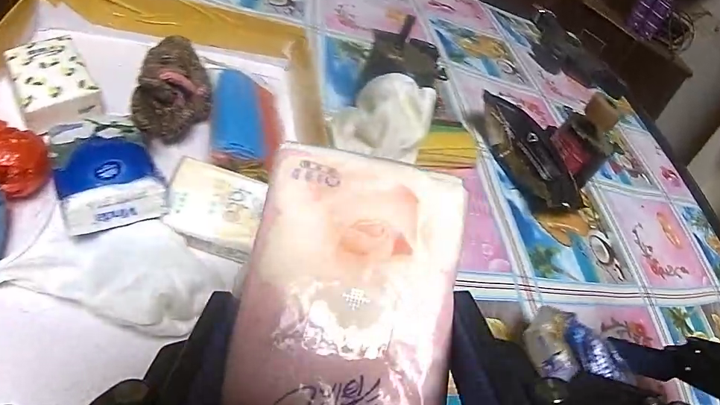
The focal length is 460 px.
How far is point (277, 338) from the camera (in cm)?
10.0
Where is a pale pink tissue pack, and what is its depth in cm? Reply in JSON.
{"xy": [346, 298], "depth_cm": 10.4}
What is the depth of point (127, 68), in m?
0.308
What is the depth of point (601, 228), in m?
0.386
